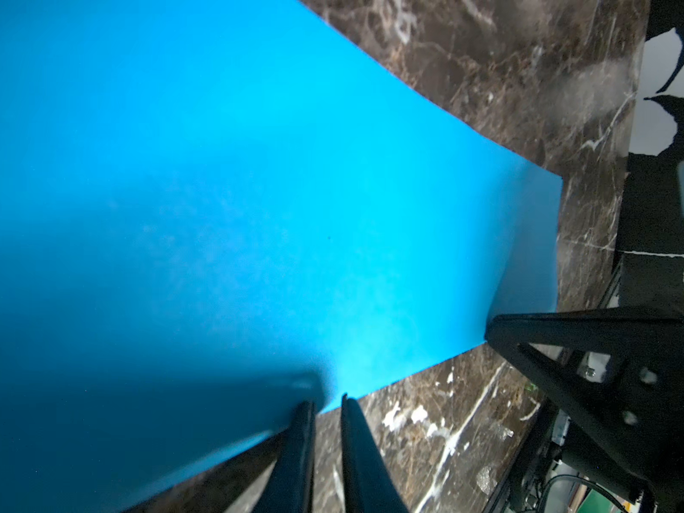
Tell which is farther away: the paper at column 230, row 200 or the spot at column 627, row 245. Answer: the spot at column 627, row 245
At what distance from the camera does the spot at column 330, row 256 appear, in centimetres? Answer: roughly 8.7 centimetres
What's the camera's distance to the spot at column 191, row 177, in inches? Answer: roughly 2.3 inches
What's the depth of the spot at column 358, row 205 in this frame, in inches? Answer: roughly 3.6 inches
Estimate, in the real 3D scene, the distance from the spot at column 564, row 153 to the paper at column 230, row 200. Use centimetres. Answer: roughly 24.6 centimetres
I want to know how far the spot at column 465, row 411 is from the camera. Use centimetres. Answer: roughly 17.9 centimetres
